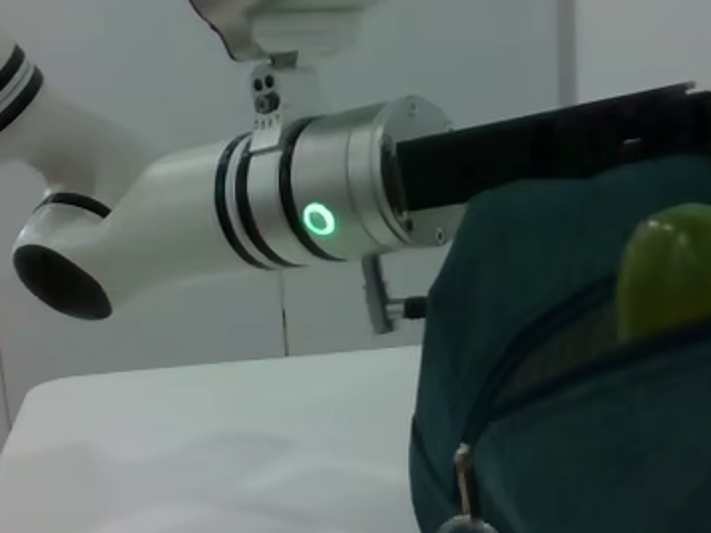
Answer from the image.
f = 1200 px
From where this photo was taken, how far away is the surface at column 500, row 60? About 139.5 cm
Distance from camera to the surface at column 112, row 436: does it exceed 200 cm? No
Length of the straight line joining the surface at column 112, row 436 and the surface at column 542, row 124? About 39.0 cm
Could you figure out which of the surface at column 301, row 526 and the surface at column 26, row 116 is farther away? The surface at column 301, row 526
hey which is further back, the surface at column 393, row 30 or the surface at column 542, row 124 The surface at column 393, row 30
How far back from the lens is the surface at column 72, row 372? About 149.4 cm
